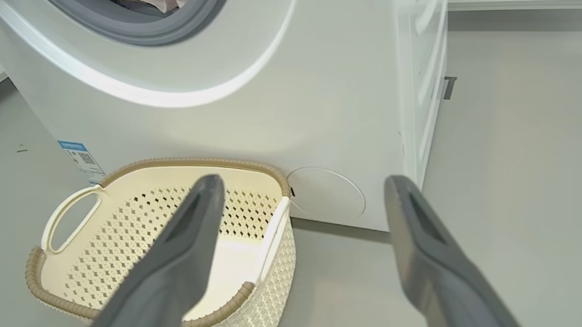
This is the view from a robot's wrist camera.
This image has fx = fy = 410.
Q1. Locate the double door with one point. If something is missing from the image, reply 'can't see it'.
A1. can't see it

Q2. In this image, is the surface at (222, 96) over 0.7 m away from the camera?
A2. No

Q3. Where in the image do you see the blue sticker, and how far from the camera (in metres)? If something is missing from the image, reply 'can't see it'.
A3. (75, 155), 0.69 m

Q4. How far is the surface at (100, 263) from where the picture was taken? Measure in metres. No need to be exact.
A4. 0.54 m, roughly.

